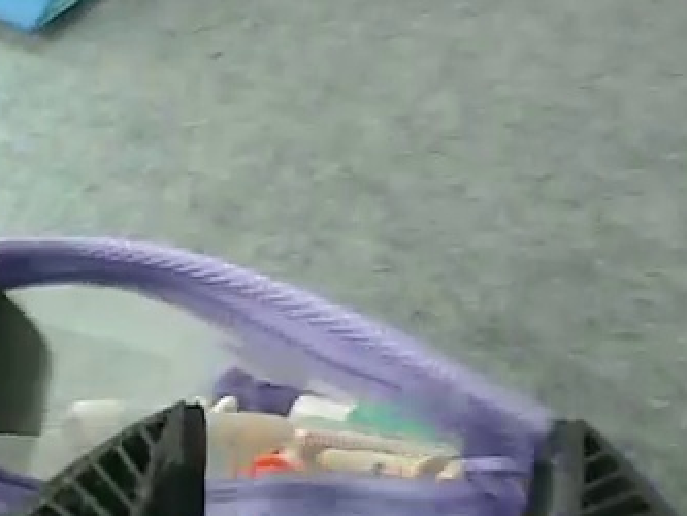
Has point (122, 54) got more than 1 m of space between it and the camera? no
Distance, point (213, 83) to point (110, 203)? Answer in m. 0.084 m
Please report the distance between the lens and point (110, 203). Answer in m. 0.437 m
